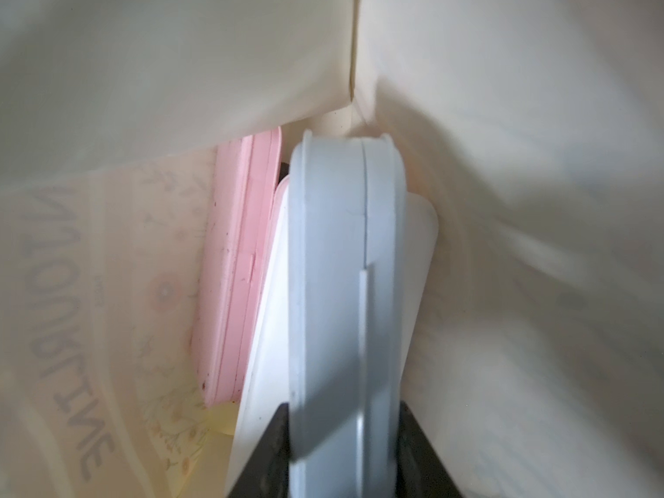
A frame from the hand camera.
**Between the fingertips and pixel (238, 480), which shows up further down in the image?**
Pixel (238, 480).

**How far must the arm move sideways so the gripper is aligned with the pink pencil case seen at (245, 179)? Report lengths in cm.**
Left: 5.8 centimeters.

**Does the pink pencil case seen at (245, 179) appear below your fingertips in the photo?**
No.

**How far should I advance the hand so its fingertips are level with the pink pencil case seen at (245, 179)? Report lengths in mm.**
123 millimeters.

